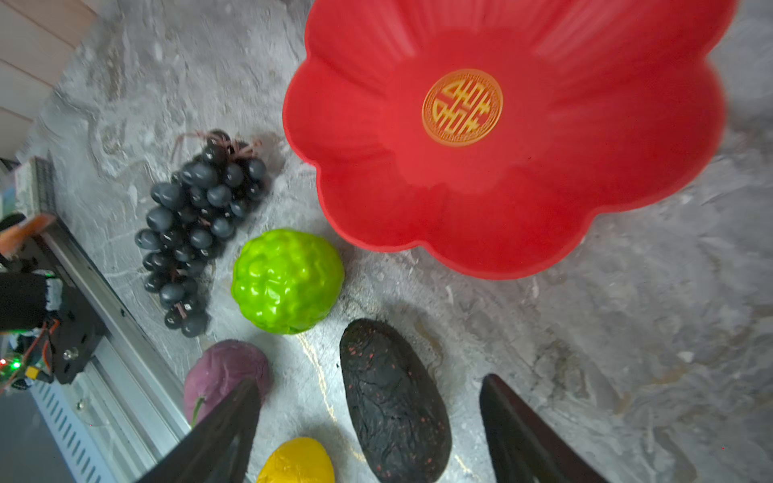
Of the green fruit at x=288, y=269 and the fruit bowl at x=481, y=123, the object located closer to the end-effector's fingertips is the green fruit.
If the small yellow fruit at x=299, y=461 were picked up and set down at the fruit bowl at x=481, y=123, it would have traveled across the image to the right.
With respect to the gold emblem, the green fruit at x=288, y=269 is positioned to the left in the frame.
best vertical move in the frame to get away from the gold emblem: down
